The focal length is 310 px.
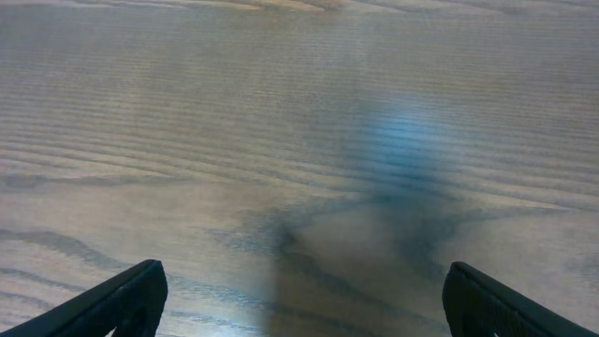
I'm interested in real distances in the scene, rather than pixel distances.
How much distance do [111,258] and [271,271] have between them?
0.107 metres

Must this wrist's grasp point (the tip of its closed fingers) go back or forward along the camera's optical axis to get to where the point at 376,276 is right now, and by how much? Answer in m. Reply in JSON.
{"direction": "forward", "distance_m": 0.087}

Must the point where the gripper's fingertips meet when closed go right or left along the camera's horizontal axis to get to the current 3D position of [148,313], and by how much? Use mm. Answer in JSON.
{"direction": "left", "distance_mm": 43}

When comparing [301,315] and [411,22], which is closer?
[301,315]

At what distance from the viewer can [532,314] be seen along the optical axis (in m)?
0.062

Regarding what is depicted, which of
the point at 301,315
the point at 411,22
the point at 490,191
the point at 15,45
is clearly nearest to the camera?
the point at 301,315

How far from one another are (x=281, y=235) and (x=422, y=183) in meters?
0.101

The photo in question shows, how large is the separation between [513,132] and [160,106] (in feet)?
0.888

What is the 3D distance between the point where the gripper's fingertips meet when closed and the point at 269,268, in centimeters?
10.0

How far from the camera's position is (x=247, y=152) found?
8.84 inches

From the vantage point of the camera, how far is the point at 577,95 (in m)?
0.224

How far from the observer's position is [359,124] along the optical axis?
8.95 inches

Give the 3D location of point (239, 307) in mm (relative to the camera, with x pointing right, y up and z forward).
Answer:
(-37, -83, 181)

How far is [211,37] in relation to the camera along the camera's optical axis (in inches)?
10.94

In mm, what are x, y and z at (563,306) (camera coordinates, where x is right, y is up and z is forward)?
(147, -77, 169)

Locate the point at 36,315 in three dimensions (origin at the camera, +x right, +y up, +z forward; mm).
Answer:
(-165, -91, 187)

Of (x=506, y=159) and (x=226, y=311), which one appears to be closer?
(x=226, y=311)

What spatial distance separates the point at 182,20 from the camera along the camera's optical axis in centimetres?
29.1

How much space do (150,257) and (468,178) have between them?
0.217 m

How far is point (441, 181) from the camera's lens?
20.4cm

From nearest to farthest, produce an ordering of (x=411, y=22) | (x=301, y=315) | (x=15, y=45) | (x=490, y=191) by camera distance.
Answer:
(x=301, y=315) < (x=490, y=191) < (x=411, y=22) < (x=15, y=45)

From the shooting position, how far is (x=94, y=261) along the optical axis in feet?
0.651

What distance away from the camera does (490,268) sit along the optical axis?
0.180m

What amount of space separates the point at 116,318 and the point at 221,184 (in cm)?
14.5

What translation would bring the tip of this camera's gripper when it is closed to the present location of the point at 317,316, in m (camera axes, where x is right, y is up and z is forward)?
(0.010, -0.052, 0.080)

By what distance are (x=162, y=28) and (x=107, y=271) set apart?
8.70 inches

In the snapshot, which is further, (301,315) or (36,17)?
(36,17)
